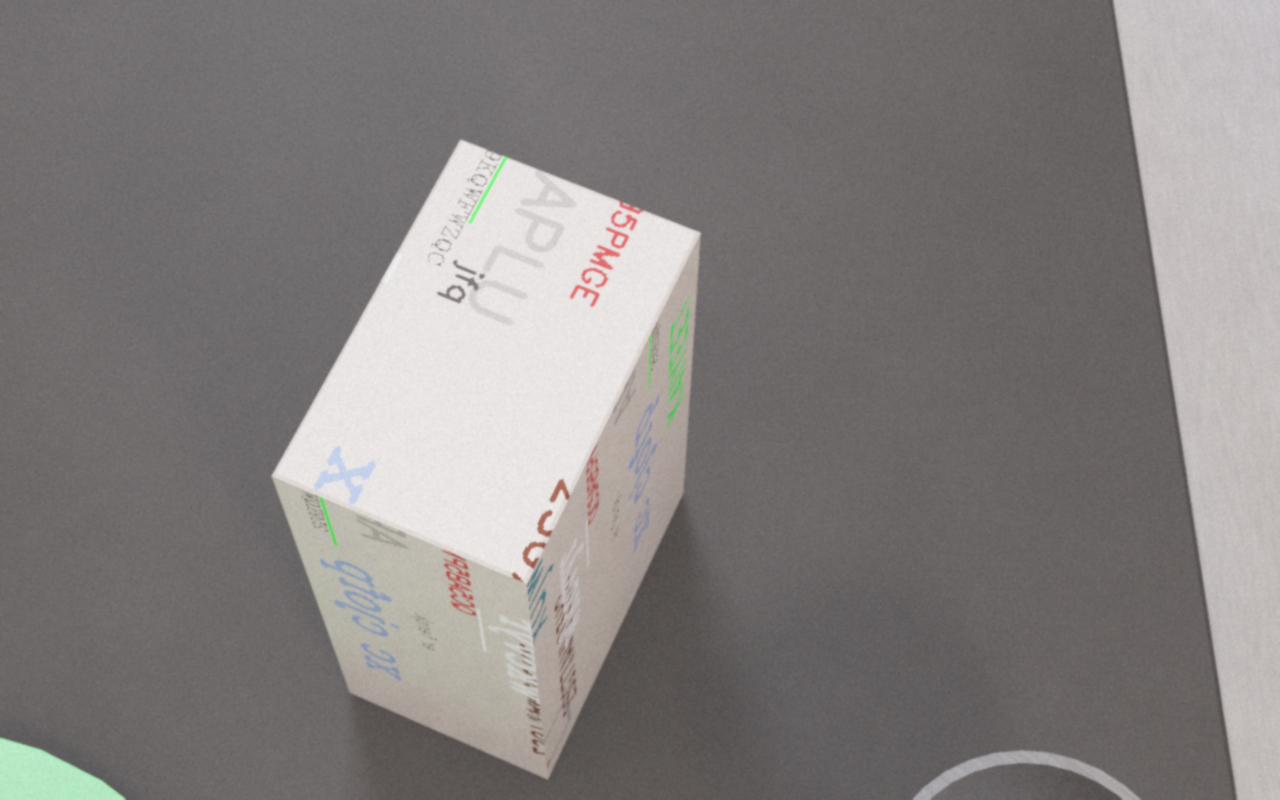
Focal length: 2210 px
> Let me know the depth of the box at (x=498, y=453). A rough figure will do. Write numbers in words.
Four hundred ninety-five millimetres
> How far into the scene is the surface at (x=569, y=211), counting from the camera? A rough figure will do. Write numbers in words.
Five hundred twenty-two millimetres
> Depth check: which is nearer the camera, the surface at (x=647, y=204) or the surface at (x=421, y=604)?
The surface at (x=421, y=604)
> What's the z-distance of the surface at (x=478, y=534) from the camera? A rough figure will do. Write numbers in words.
Four hundred eighty-six millimetres
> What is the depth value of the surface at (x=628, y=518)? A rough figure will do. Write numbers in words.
Five hundred eighty-two millimetres
